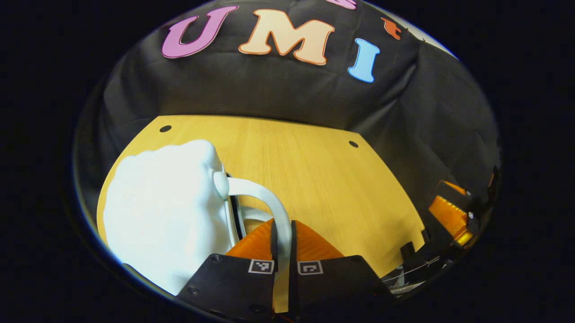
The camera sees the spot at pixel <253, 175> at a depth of 0.37 meters.
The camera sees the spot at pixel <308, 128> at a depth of 0.65 meters.
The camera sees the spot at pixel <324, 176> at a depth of 0.42 meters.
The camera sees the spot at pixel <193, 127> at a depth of 0.46 meters.
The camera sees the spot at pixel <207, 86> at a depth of 0.42 meters.
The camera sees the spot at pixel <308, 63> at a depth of 0.42 meters.
